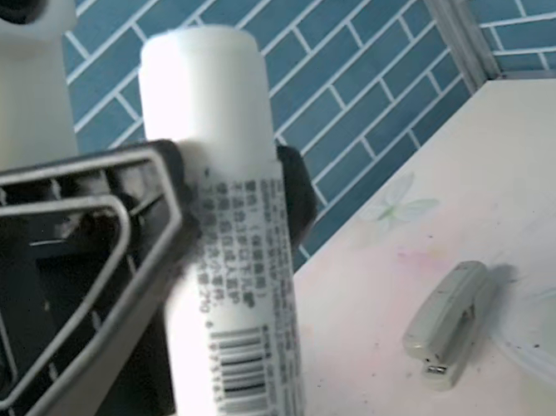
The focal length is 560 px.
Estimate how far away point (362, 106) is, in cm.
76.3
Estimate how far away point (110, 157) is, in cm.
9.9
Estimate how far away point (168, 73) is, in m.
0.097
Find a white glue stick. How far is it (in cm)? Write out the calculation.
Position in the image: (206, 85)
Opposite edges: (165, 314), (293, 300)
Size in pixels = sqrt((293 - 165)^2 + (314 - 300)^2) = 129 px
Real size ≈ 2.4 cm
Depth = focal length * real size / size in pixels = 560 * 2.4 / 129 = 10.4 cm
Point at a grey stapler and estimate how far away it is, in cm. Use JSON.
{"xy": [439, 338], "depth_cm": 43.3}
